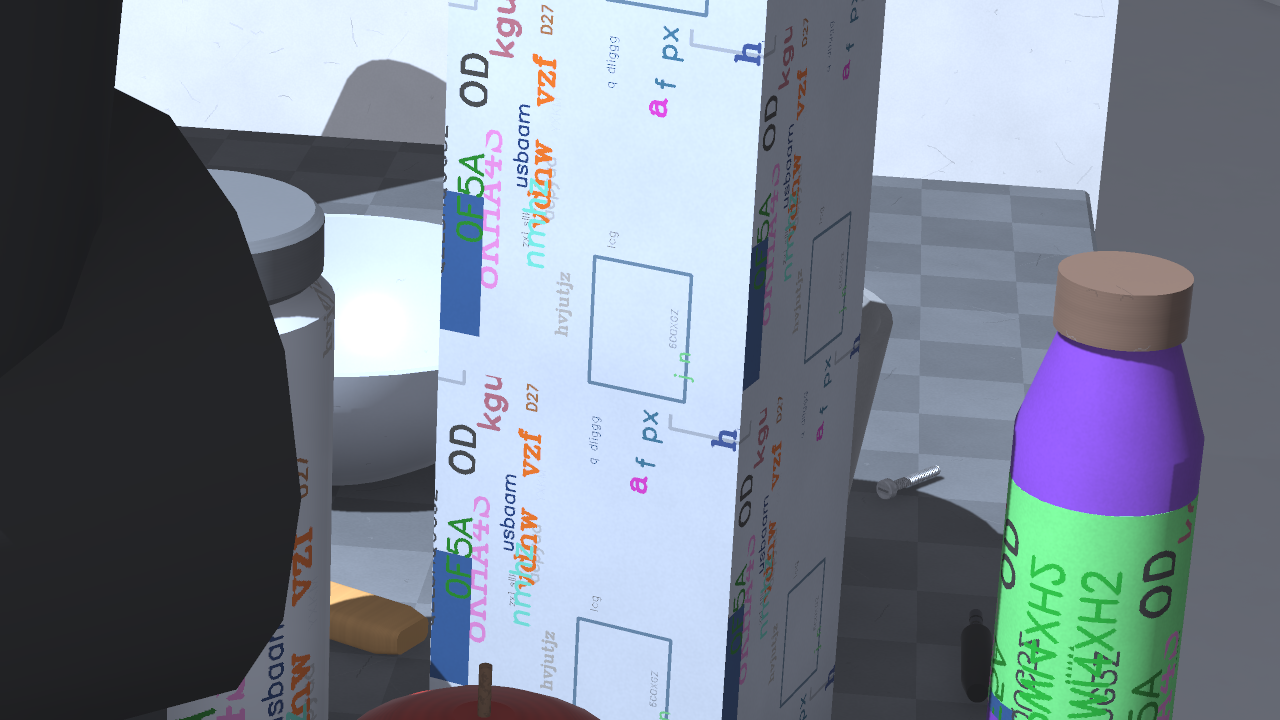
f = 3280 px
lens-to-spot at (x=34, y=700) distance (m) = 0.511
lens-to-plug at pixel (x=976, y=657) distance (m) = 0.805
lens-to-spot at (x=703, y=175) distance (m) = 0.669
lens-to-bottle at pixel (x=1101, y=502) distance (m) = 0.724
lens-to-bolt at pixel (x=892, y=486) distance (m) = 0.912
lens-to-spot at (x=529, y=526) distance (m) = 0.713
the spot at (x=869, y=666) distance to camera (m) = 0.815
